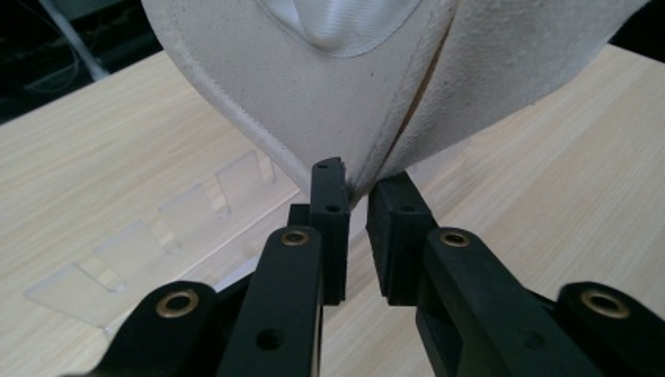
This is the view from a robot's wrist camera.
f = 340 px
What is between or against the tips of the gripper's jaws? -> The jaw tips are at the pointed lower end of a pale beige-grey fabric item.
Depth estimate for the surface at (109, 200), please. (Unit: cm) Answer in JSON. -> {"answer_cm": 28}
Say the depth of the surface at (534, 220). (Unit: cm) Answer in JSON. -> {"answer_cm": 25}
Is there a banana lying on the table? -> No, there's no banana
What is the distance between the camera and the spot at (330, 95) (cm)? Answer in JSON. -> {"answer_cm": 13}
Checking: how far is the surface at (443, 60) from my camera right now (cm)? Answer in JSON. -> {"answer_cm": 8}
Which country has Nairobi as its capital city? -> Nairobi is the capital of Kenya.
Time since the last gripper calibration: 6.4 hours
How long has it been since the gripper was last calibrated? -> 6.4 hours
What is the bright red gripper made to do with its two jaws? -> The gripper is black, not red; its jaws grasp things
